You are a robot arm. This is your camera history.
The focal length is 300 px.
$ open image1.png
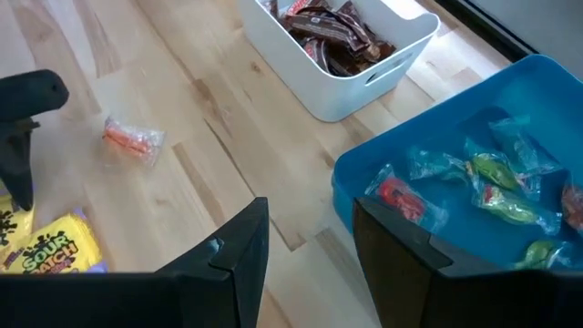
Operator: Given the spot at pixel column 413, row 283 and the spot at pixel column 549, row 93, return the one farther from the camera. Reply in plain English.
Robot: The spot at pixel column 549, row 93 is more distant.
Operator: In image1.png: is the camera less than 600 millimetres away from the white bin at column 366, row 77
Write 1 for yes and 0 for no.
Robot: 1
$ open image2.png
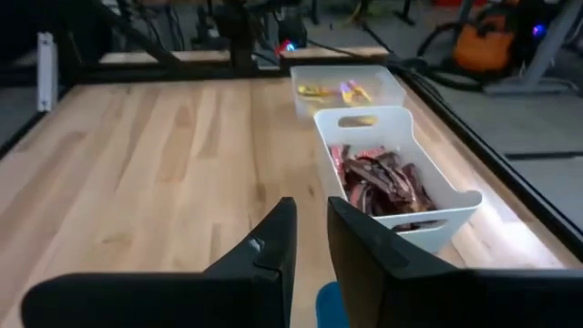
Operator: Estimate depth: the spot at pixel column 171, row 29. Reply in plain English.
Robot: Looks like 1701 millimetres.
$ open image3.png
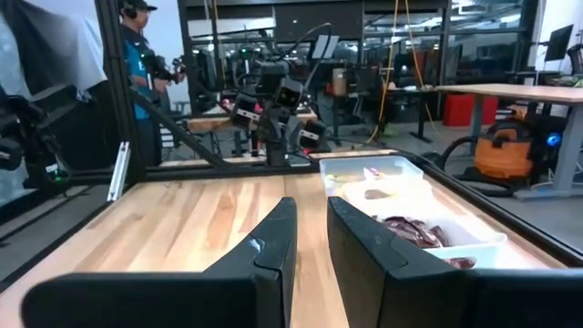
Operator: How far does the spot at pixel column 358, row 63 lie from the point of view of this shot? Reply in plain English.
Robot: It's about 4184 millimetres away.
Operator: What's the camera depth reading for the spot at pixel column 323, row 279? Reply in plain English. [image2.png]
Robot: About 302 millimetres from the camera.
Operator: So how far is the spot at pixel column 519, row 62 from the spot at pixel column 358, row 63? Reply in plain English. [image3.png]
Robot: That's roughly 2389 millimetres.
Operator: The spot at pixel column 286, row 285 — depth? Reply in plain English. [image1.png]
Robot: Depth: 251 millimetres.
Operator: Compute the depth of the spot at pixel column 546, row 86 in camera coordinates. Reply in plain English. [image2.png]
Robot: It's roughly 2637 millimetres from the lens.
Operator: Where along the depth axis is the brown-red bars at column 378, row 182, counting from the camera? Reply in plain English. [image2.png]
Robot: Approximately 325 millimetres.
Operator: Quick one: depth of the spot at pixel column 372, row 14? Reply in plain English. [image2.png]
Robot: About 4284 millimetres.
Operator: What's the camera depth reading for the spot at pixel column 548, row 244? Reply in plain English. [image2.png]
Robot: 341 millimetres.
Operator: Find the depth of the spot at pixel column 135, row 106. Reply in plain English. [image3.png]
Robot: Roughly 776 millimetres from the viewpoint.
